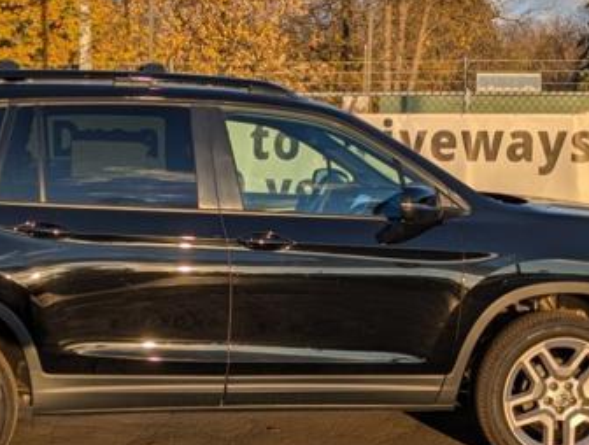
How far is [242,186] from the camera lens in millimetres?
4638

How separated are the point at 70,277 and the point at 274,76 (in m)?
9.19

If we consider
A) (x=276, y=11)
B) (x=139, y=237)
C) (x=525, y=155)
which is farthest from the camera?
(x=276, y=11)

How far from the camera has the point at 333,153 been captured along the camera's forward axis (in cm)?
485

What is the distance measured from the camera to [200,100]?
15.4 ft

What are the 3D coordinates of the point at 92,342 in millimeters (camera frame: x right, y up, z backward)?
(-958, -568, -4430)

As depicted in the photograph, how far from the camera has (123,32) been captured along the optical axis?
15.7 m

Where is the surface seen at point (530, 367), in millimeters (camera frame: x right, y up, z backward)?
(1173, -723, -4840)

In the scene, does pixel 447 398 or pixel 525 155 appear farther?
pixel 525 155

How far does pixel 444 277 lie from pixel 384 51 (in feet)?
125

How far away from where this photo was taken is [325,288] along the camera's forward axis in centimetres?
457

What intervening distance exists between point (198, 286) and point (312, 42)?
1692 cm

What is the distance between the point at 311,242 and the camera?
456 cm

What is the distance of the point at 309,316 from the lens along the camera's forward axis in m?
4.58

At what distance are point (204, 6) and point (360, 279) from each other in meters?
10.7

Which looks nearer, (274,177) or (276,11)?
(274,177)

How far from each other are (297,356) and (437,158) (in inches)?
217

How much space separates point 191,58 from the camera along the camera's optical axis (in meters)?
14.0

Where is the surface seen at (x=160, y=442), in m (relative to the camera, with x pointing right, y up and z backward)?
(-0.73, -1.20, -5.12)

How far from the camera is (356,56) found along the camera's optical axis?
4294cm

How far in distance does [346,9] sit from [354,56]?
2112 millimetres

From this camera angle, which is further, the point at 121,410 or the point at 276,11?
the point at 276,11

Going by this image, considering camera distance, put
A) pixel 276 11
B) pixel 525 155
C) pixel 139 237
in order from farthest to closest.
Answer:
pixel 276 11, pixel 525 155, pixel 139 237
